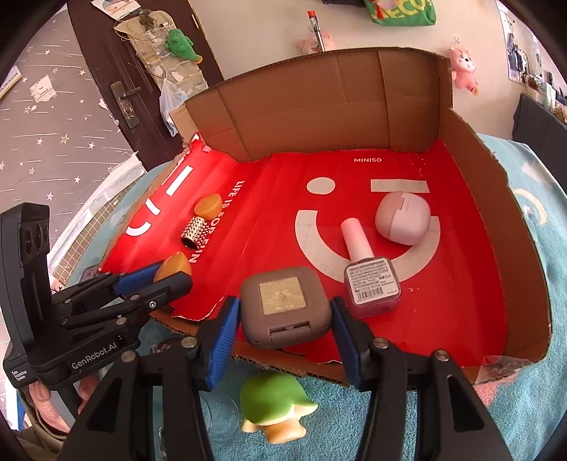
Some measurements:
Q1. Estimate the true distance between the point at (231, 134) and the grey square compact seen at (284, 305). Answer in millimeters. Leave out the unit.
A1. 281

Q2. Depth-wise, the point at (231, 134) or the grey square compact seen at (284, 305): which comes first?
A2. grey square compact seen at (284, 305)

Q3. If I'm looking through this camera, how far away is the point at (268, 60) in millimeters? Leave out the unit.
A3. 912

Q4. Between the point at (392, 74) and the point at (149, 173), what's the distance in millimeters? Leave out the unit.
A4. 631

